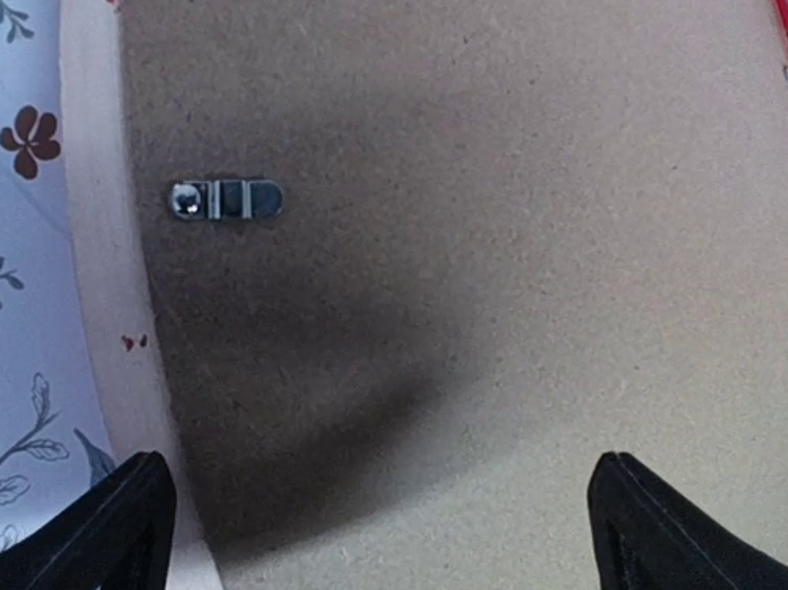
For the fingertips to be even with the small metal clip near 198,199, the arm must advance 45 mm.
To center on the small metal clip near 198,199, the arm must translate left.
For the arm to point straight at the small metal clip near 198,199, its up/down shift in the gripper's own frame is 40 mm up.
